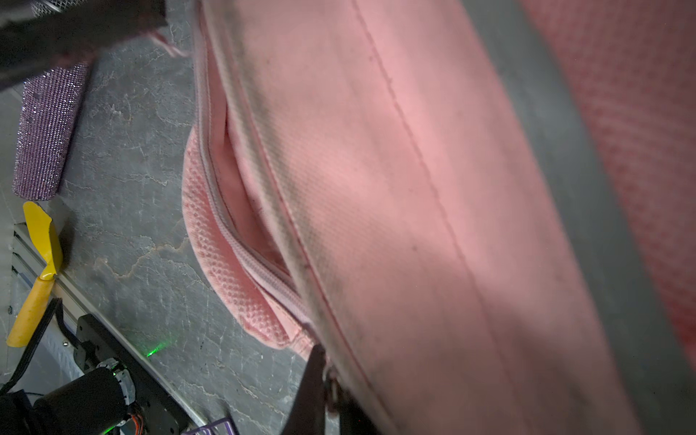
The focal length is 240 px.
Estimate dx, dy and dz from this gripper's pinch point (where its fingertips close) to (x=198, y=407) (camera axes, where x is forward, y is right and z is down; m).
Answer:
(0.153, -0.142, 0.130)

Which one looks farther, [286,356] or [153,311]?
[153,311]

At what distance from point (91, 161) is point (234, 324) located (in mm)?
255

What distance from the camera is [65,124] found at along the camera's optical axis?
0.275 metres

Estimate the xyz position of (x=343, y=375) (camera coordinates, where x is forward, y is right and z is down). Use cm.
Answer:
(7.8, 0.2, 4.7)

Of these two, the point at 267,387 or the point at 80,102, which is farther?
the point at 80,102

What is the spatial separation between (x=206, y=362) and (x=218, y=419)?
0.054m

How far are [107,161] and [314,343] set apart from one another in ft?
1.061

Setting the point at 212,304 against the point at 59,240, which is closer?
the point at 212,304

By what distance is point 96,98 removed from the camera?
271 mm

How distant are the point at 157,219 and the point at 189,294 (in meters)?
0.079

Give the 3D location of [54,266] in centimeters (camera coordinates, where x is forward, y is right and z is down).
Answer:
(31.5, -36.6, 5.9)

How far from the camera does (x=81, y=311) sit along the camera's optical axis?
31.9 cm

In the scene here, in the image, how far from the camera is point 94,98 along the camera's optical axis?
0.272m

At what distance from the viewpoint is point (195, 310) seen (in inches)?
9.32

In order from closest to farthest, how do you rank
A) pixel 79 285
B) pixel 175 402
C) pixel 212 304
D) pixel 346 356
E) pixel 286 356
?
1. pixel 346 356
2. pixel 286 356
3. pixel 212 304
4. pixel 175 402
5. pixel 79 285

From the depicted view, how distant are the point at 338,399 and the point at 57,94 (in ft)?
1.272

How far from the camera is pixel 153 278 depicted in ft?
0.847

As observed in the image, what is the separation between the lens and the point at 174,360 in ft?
0.842

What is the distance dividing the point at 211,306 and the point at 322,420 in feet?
0.637

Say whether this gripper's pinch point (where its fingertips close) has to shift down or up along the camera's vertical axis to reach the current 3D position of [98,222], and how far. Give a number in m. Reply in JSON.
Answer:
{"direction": "up", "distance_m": 0.046}

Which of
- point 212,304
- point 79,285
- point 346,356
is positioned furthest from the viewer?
point 79,285

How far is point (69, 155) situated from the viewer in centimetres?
30.3

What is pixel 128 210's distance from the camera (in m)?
0.265

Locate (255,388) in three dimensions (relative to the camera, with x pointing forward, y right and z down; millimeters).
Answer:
(216, -72, 141)

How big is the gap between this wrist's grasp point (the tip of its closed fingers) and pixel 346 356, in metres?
0.012
